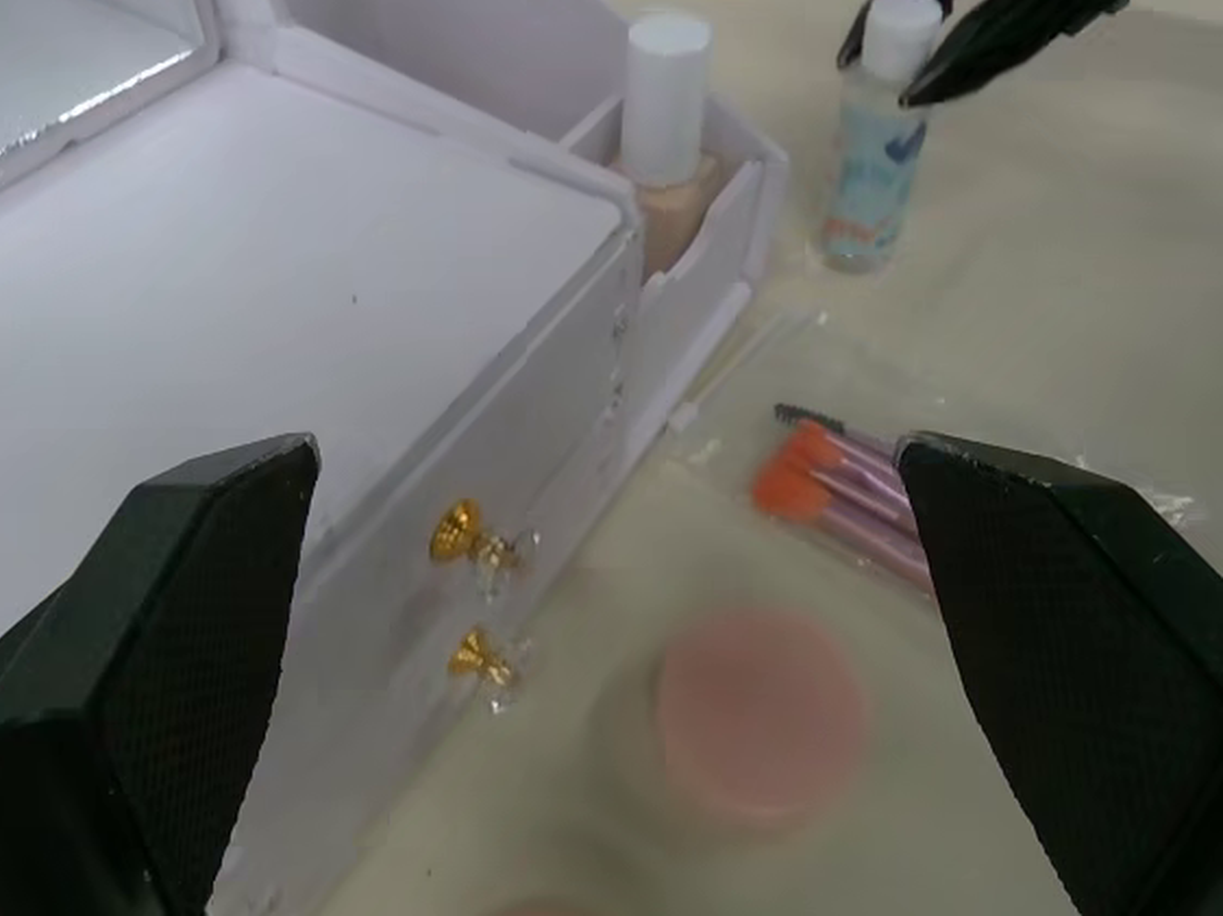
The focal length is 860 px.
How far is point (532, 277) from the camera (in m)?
0.177
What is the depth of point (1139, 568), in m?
0.065
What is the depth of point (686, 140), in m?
0.259
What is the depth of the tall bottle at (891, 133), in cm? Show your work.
Real size ≈ 3.1 cm
Edge pixels: (841, 124), (925, 139)
Apparent size = √((925 - 841)² + (139 - 124)²) = 85 px
Distance = focal length × real size / apparent size = 860 × 3.1 / 85 = 31.4 cm
